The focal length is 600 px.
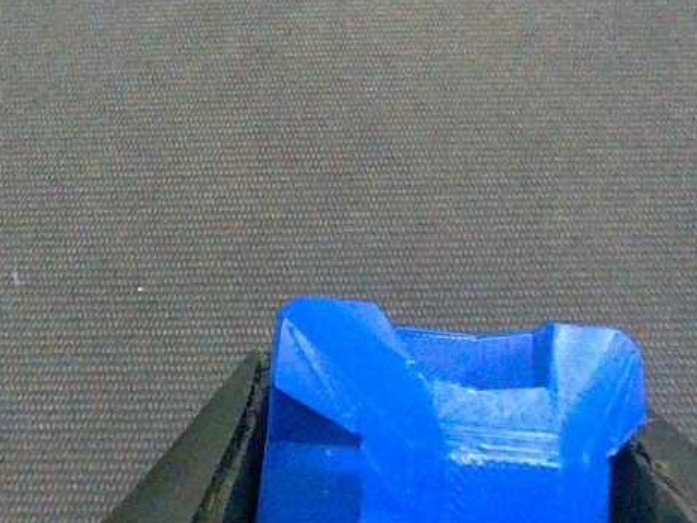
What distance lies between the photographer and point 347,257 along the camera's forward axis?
0.16m

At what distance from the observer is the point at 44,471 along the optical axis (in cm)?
14.5

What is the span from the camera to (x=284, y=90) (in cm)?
18.7

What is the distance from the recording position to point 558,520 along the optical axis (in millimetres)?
70

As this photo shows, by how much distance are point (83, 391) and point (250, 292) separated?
0.05m

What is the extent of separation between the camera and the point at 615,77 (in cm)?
18.7

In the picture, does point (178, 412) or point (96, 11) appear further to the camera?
point (96, 11)

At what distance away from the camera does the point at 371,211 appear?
6.64 inches

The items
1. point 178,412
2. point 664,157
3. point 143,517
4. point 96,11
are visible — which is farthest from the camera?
point 96,11

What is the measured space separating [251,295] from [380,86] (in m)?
0.08

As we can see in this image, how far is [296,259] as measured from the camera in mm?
164

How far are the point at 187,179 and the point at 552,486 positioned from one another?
0.446ft

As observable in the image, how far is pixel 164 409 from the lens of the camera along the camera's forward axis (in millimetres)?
149

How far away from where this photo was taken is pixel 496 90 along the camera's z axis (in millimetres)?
185

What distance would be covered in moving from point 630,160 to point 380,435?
0.450ft

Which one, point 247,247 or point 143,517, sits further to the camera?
point 247,247

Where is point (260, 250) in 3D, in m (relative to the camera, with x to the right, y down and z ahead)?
(-0.024, -0.003, 0.165)

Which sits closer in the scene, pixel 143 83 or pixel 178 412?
pixel 178 412

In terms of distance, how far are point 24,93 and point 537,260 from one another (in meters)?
0.17

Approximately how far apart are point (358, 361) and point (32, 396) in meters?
0.11

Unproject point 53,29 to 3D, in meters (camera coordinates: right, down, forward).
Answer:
(-0.103, -0.081, 0.202)

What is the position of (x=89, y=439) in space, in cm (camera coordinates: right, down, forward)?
(-6.3, 4.3, 14.7)

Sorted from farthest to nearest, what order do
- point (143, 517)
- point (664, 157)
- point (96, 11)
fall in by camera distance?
point (96, 11)
point (664, 157)
point (143, 517)
